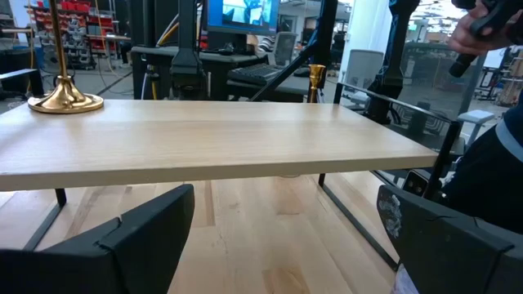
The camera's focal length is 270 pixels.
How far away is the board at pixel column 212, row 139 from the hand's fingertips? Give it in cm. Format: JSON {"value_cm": 14.3}
